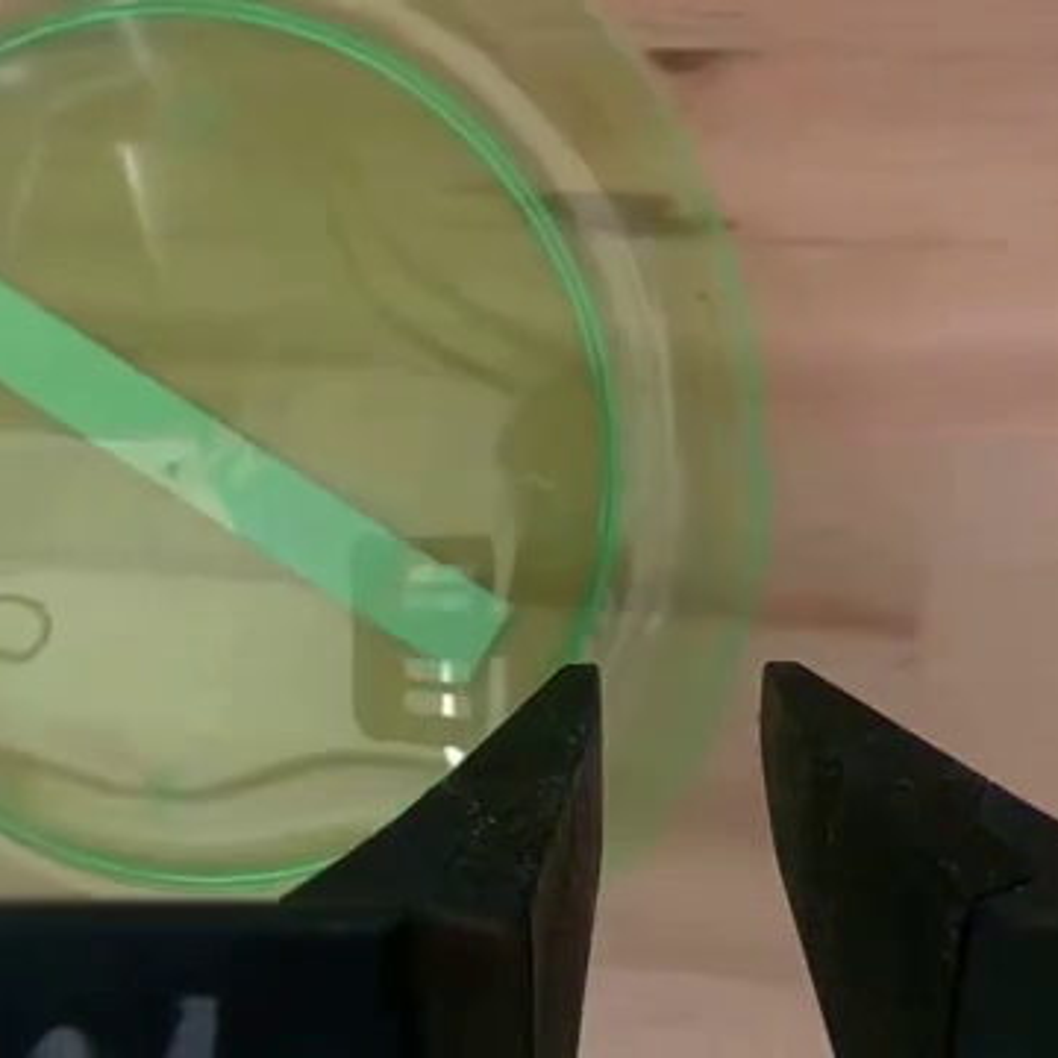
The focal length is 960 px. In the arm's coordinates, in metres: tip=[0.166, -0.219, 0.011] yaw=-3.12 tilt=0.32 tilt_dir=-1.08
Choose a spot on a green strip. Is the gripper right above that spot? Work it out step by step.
Green strip: at (69, 377)
Where the gripper would land: (701, 660)
Error right in the image ≈ -0.088 m
Error up in the image ≈ 0.038 m
Image right, in the arm's axes = (cos(yaw), sin(yaw)) = (cos(-3.12), sin(-3.12)) = (-1.000, -0.022)
Image up, in the arm's axes = (-sin(yaw), cos(yaw)) = (0.022, -1.000)
Move = error right · image right + error up · image up = -0.088 · (-1.000, -0.022) + 0.038 · (0.022, -1.000) = (0.089, -0.036) m
Goal = tip + move = (0.166, -0.219) + (0.089, -0.036) = (0.255, -0.255) m
Length of the move = √(0.089² + (-0.036)²) = 0.096 m
Lined up (within 0.02 m)? 0.096 ≥ 0.02, so no
